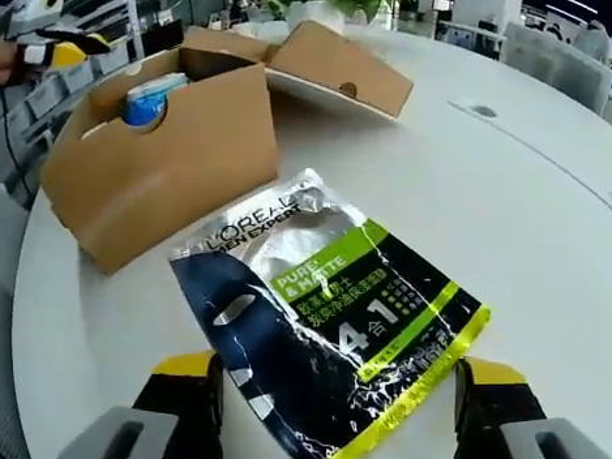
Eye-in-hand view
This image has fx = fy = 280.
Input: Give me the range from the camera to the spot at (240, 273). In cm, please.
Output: 15 cm, roughly.
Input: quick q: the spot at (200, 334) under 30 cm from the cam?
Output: yep
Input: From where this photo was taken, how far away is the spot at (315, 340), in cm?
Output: Looks like 12 cm.
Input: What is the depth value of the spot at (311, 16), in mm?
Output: Roughly 484 mm.
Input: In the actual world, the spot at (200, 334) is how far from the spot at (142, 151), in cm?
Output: They're about 10 cm apart.
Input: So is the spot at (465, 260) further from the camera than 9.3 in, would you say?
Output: nope
